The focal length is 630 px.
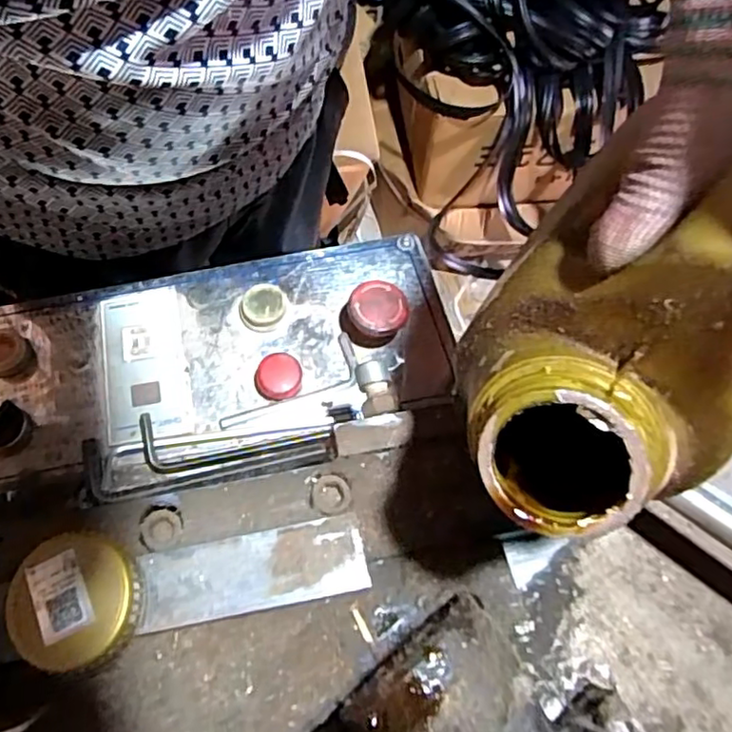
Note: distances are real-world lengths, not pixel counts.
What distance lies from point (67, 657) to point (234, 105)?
0.863ft

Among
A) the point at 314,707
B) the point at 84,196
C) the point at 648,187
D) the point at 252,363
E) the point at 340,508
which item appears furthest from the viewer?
the point at 252,363

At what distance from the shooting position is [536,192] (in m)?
1.203

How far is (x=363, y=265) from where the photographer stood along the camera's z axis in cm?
44.8

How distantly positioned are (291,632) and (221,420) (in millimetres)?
154

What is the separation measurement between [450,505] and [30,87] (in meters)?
0.275

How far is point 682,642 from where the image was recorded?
0.339 meters

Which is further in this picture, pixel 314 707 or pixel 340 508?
pixel 340 508

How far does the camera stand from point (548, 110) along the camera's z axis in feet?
3.443

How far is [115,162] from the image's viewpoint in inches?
12.09

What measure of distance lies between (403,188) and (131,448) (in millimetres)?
998

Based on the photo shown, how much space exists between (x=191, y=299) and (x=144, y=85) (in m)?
0.184

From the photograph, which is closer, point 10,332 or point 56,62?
point 56,62

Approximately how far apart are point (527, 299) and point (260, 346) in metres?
0.224

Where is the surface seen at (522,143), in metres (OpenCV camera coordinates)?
(0.252, -0.381, 1.086)

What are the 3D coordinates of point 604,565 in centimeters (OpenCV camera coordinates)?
(11.1, 9.4, 34.8)

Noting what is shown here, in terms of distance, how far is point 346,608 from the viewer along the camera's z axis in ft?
0.910

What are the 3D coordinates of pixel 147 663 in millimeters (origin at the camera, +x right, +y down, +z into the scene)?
(-91, 120, 258)

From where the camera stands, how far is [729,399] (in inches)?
8.37

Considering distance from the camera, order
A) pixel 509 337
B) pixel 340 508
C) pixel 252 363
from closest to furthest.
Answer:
pixel 509 337, pixel 340 508, pixel 252 363

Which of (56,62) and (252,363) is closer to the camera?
(56,62)

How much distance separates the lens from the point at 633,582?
0.347m

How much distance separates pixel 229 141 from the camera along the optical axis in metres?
0.342
